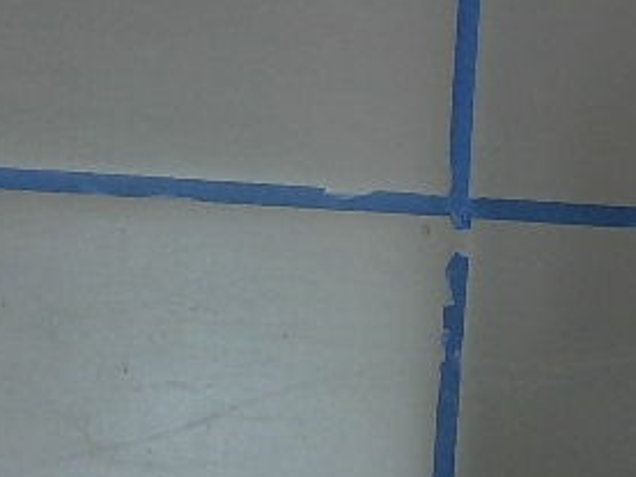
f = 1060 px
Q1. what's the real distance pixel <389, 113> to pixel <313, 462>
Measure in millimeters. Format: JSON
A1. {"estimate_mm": 166}

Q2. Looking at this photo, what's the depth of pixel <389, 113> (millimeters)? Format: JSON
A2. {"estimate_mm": 491}

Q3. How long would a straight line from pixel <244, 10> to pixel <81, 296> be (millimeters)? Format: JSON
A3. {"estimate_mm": 152}

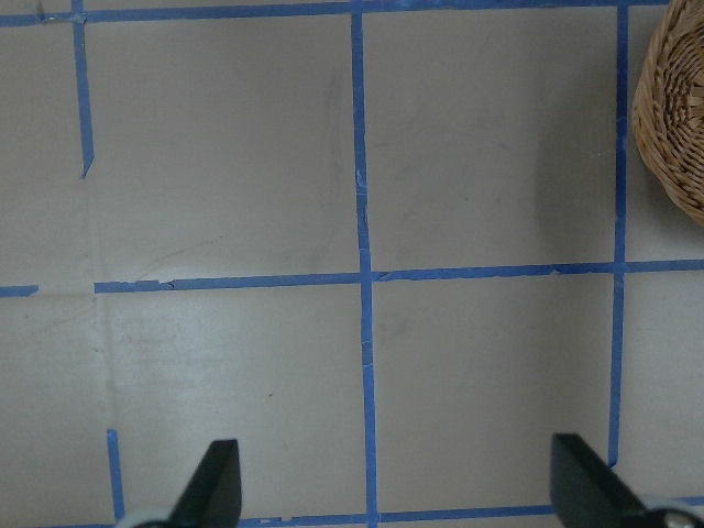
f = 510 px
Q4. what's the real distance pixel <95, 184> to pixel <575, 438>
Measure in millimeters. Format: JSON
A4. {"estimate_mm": 447}

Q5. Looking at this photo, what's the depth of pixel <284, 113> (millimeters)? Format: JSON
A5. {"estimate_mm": 451}

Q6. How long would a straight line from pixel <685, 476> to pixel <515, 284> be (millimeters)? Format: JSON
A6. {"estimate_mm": 263}

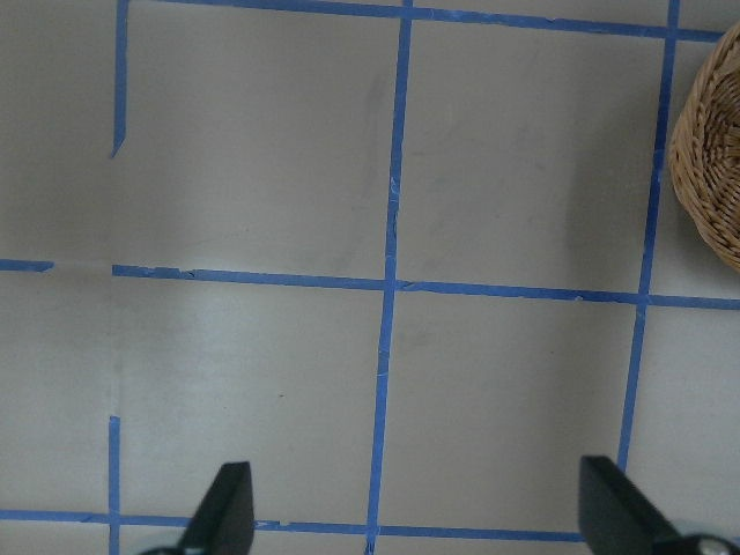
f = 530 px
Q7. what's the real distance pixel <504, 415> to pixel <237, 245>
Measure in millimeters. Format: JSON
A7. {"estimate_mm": 294}

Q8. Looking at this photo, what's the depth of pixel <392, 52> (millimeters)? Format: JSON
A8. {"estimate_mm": 463}

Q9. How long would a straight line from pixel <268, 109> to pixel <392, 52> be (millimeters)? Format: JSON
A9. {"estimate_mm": 118}

